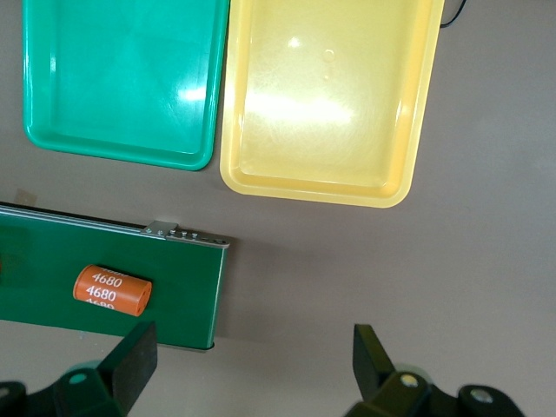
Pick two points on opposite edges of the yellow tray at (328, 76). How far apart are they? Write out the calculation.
True span ≈ 26.2 cm
Edge pixels: (225, 89), (423, 104)
Apparent span = √((423 − 225)² + (104 − 89)²) = 199 px
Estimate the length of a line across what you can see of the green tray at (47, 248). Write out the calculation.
True span ≈ 15.4 cm
Edge pixels: (97, 332), (114, 223)
Apparent span = √((114 − 97)² + (332 − 223)²) = 110 px
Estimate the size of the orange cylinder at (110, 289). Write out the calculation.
True span ≈ 8.9 cm
Edge pixels: (76, 280), (148, 300)
Apparent span = √((148 − 76)² + (300 − 280)²) = 75 px
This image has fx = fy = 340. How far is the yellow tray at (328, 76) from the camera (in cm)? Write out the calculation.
Depth = focal length × true span ÷ apparent span = 340 × 26.2 ÷ 199 = 44.8 cm
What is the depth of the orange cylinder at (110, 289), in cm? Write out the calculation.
Depth = focal length × true span ÷ apparent span = 340 × 8.9 ÷ 75 = 40.3 cm
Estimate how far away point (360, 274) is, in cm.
51.8
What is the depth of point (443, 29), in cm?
44.9
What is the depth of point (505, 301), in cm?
53.2
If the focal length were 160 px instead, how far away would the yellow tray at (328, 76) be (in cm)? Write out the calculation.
Depth = focal length × true span ÷ apparent span = 160 × 26.2 ÷ 199 = 21.1 cm
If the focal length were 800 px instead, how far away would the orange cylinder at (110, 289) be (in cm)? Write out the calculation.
Depth = focal length × true span ÷ apparent span = 800 × 8.9 ÷ 75 = 94.9 cm
